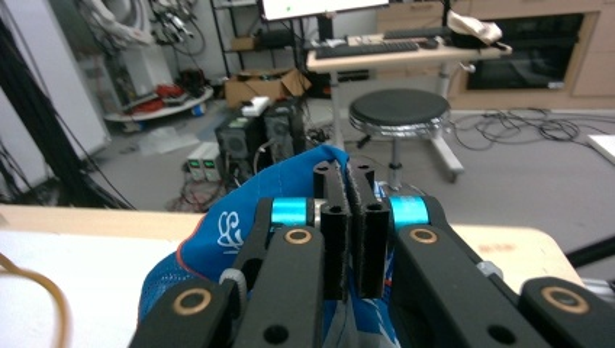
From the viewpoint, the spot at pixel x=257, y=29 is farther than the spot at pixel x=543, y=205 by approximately 1.65 metres.
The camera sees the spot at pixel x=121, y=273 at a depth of 0.40 metres.
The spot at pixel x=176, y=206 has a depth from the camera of 1.66 metres.
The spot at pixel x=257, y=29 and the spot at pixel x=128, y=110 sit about 1.39 metres from each other.
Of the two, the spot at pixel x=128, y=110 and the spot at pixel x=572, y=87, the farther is the spot at pixel x=128, y=110.
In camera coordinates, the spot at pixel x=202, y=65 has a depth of 3.21 metres.
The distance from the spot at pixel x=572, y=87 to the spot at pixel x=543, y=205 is 1.24 metres.
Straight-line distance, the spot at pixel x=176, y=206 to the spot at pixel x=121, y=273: 1.33 metres.
